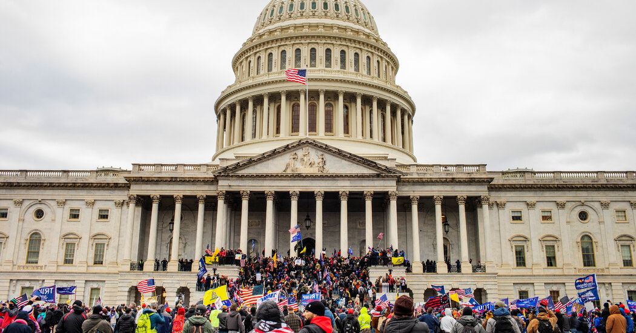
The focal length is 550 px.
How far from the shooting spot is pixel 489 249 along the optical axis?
150ft

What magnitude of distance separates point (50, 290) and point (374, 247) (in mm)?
29589

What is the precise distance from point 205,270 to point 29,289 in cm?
2034

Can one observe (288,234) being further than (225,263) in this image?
Yes

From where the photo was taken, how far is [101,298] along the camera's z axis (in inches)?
1834

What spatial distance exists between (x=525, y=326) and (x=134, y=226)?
120ft

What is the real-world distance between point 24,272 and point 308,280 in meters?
27.2

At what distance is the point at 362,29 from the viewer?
66625 mm

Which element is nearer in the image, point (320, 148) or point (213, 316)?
point (213, 316)

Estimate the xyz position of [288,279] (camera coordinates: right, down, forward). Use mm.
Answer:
(-1940, 7462, 36594)

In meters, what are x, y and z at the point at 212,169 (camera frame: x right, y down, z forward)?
(-9.15, 0.24, 47.94)

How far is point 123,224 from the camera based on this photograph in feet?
160

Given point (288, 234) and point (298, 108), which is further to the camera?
point (298, 108)

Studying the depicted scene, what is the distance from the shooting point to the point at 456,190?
46656 millimetres

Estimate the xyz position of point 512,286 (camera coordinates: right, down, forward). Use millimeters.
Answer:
(16367, 10105, 46562)

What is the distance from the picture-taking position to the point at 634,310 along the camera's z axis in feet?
81.9

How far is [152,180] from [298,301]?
22555 mm

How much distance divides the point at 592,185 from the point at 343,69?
28.7 meters

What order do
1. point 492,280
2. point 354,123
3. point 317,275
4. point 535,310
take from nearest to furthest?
1. point 535,310
2. point 317,275
3. point 492,280
4. point 354,123

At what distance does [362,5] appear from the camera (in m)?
71.8

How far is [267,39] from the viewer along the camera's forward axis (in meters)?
64.4

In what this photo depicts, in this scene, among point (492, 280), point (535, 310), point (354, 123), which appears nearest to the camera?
point (535, 310)

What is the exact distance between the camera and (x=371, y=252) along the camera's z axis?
40531 millimetres
